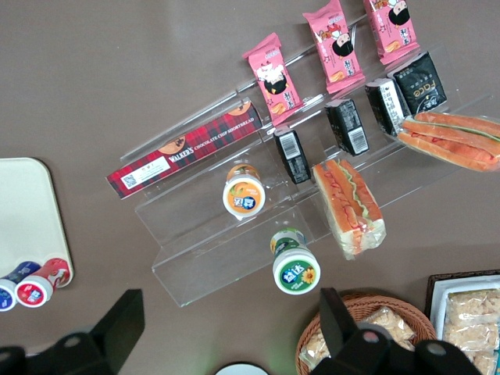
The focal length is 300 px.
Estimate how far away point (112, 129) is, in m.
0.53
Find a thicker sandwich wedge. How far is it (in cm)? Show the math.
Pixel: (350, 206)
Endpoints: (326, 159), (369, 249)
Size in pixels = √((369 - 326)² + (249 - 159)²) = 100 px
True size ≈ 12.3 cm
Depth = focal length · true size / size in pixels = 300 · 12.3 / 100 = 36.9 cm
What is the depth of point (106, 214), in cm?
57.4
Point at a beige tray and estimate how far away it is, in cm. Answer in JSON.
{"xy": [24, 212], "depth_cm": 56.5}
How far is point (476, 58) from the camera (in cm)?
51.2
